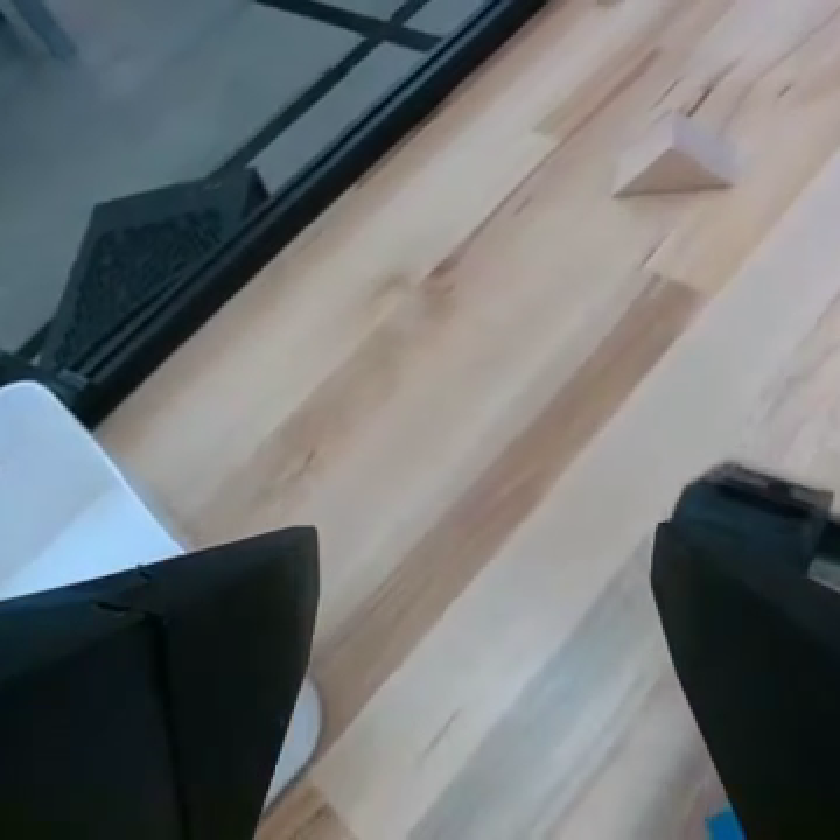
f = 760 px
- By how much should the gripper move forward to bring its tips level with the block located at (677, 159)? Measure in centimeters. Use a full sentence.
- In the pointing direction, the distance still to close between the jaws and the block located at (677, 159) is 29.7cm.
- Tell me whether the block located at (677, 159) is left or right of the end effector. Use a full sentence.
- Measured against the claw, the block located at (677, 159) lies right.
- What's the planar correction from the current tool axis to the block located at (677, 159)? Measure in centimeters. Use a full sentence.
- To line the gripper up with the block located at (677, 159) in its own frame, it should move 11.9cm to the right and 5.3cm up.
